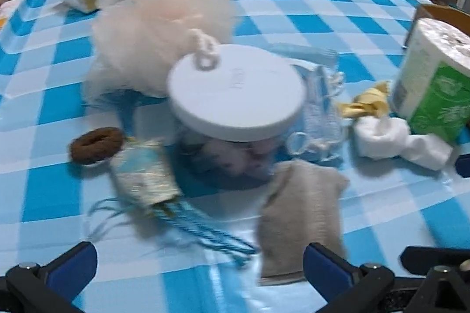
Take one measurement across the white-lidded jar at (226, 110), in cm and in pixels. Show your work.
Real size ≈ 11.4 cm
Opposite edges: (197, 174), (256, 47)
Apparent size = √((256 - 197)² + (174 - 47)²) = 140 px
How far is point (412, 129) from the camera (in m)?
0.292
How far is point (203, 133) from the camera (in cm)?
21.1
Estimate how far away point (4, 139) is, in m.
0.292
